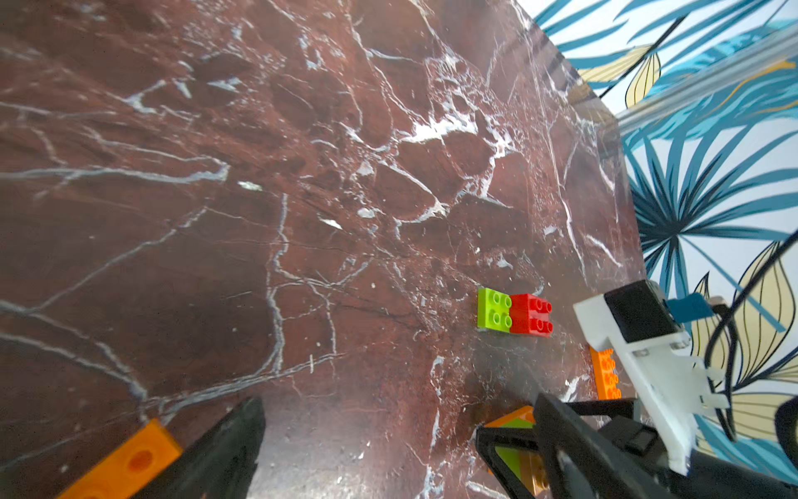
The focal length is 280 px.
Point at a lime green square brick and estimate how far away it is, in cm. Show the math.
Pixel: (494, 302)
Edge pixels: (494, 329), (495, 291)
Size in pixels = sqrt((495 - 494)^2 + (329 - 291)^2) = 38 px
Physical size ≈ 3.1 cm
Depth = focal length * physical size / size in pixels = 280 * 3.1 / 38 = 22.8 cm
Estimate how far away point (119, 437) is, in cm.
11.0
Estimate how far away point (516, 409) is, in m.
0.249
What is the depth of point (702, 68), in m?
0.551
